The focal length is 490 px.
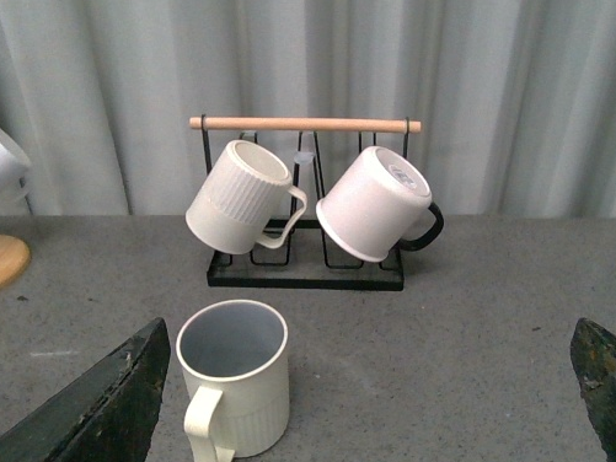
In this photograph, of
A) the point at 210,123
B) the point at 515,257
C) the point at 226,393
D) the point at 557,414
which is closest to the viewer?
the point at 226,393

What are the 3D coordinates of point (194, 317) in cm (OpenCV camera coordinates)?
(-8.7, 6.7, 38.2)

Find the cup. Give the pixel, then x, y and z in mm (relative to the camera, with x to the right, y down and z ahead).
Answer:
[232,385], at (-50, 104, 332)

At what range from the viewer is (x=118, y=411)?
3.12 inches

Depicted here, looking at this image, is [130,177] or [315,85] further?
[130,177]

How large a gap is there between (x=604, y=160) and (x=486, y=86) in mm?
220

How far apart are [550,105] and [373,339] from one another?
41.4 centimetres

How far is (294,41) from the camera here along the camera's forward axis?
58.6cm

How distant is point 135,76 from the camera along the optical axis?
1.998 feet

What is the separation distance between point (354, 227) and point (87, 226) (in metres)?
0.405

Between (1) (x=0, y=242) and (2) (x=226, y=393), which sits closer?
(2) (x=226, y=393)

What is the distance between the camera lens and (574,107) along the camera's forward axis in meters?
0.623

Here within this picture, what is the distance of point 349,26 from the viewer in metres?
0.611

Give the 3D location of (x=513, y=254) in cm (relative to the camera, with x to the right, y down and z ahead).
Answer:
(26.3, 3.1, 62.0)

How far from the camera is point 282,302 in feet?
1.788

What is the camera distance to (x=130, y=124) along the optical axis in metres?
0.647

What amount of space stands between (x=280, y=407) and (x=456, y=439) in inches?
5.76

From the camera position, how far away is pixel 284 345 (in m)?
0.357
